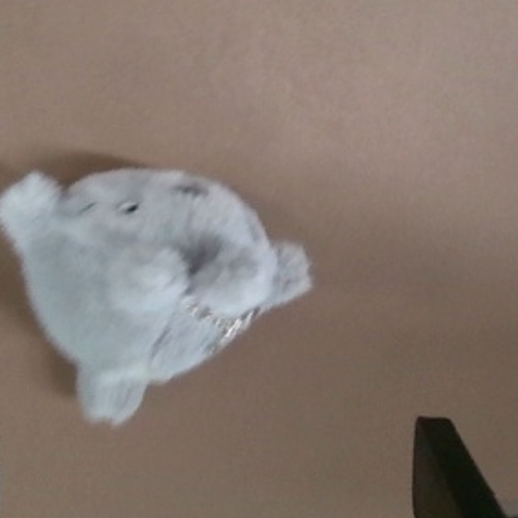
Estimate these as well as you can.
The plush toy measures 80 millimeters across.
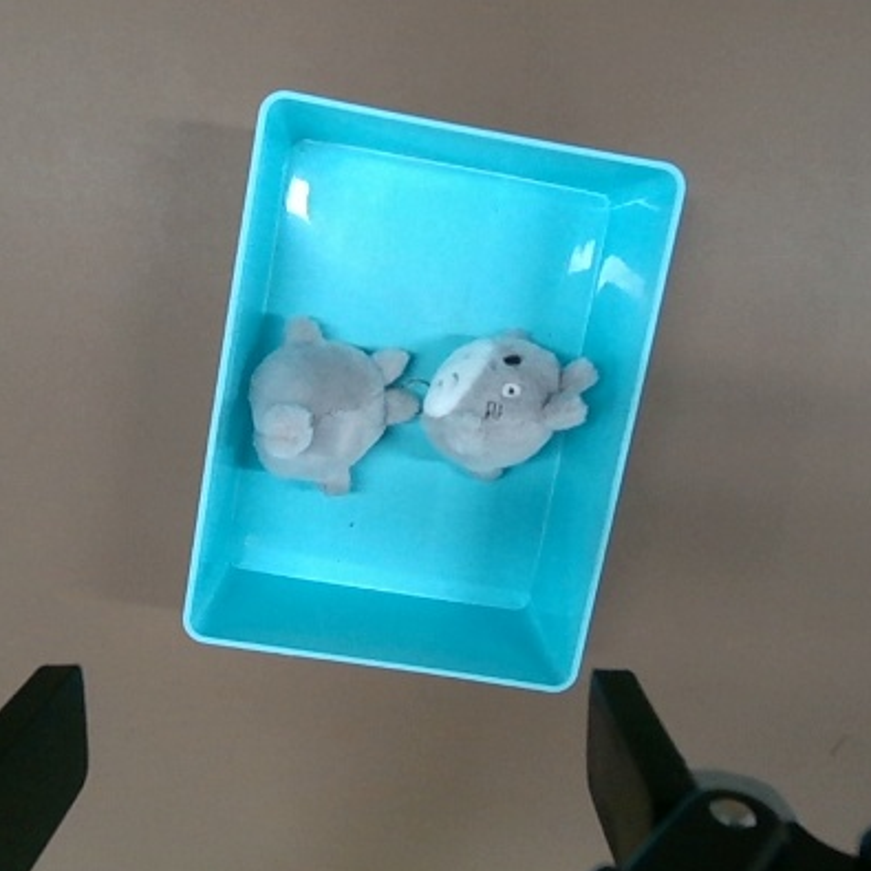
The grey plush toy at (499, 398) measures 91 millimeters across.
